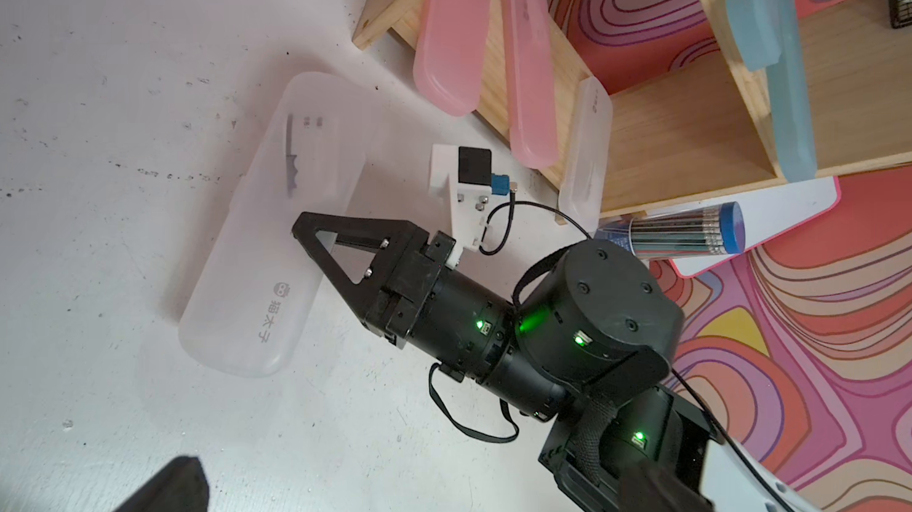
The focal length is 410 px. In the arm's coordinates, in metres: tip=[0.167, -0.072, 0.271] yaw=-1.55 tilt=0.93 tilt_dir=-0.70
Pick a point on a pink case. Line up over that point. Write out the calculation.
Pink case: pixel (455, 13)
Where the gripper would land: (175, 380)
Gap right in the image ≈ 0.193 m
Gap up in the image ≈ 0.317 m
Image right, in the arm's axes = (cos(yaw), sin(yaw)) = (cos(-1.55), sin(-1.55)) = (0.021, -1.000)
Image up, in the arm's axes = (-sin(yaw), cos(yaw)) = (1.000, 0.021)
Move = gap right × image right + gap up × image up = 0.193 × (0.021, -1.000) + 0.317 × (1.000, 0.021) = (0.321, -0.186) m
New position = tip + move = (0.167, -0.072) + (0.321, -0.186) = (0.488, -0.258) m
Length of the move = √(0.321² + (-0.186)²) = 0.371 m
Already lined up (within 0.02 m)? 0.371 ≥ 0.02, so no
